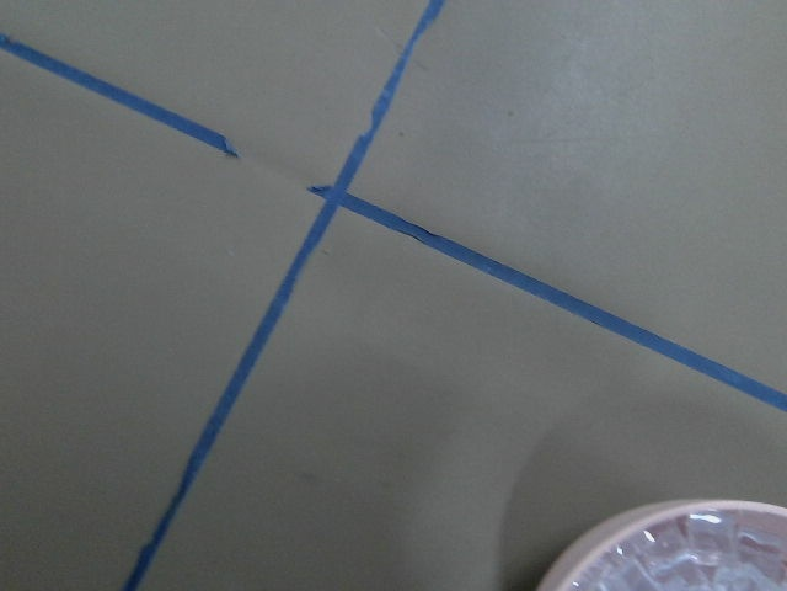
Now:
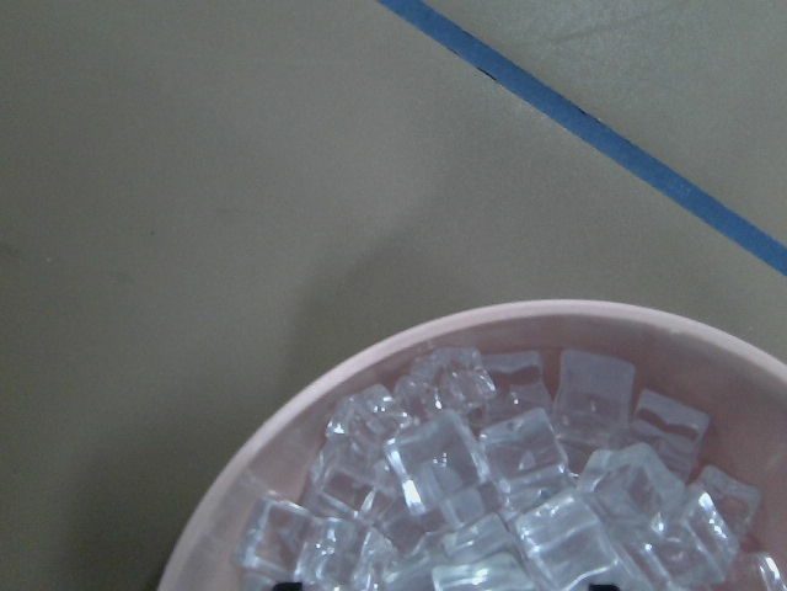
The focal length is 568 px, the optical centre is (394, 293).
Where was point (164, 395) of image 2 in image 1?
[426, 563]
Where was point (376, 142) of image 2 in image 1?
[536, 378]
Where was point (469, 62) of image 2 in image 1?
[585, 319]
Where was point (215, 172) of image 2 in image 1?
[438, 412]
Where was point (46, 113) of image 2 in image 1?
[328, 389]
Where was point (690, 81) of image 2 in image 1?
[727, 310]
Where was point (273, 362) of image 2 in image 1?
[493, 531]
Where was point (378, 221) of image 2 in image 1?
[545, 428]
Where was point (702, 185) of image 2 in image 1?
[748, 375]
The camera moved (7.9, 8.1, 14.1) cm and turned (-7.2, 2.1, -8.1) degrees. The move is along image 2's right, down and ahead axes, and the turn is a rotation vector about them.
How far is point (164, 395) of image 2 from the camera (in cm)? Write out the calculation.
Same point in image 1: (426, 563)
Lens distortion: small
With the camera's turn undone = (426, 563) rotated by (7.2, -2.1, 8.1) degrees = (373, 480)
Parallax in x = 373 - 164 = 209 px
Pixels from centre = 373 - 394 = -21 px
Depth = (focal length · move right - pixels from centre · move ahead) / parallax = (568 · 7.9 - (-21) · 14.1) / 209 = (4487.2 - (-296.1)) / 209 = 4783.3 / 209 = 22.9 cm
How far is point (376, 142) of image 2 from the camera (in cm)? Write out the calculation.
Same point in image 1: (536, 378)
Lens distortion: small
With the camera's turn undone = (536, 378) rotated by (7.2, -2.1, 8.1) degrees = (504, 323)
Parallax in y = 323 - 142 = 181 px
Pixels from centre = 323 - 293 = 30 px
Depth = (focal length · move down - pixels from centre · move ahead) / parallax = (568 · 8.1 - 30 · 14.1) / 181 = (4600.8 - 423) / 181 = 4177.8 / 181 = 23.1 cm
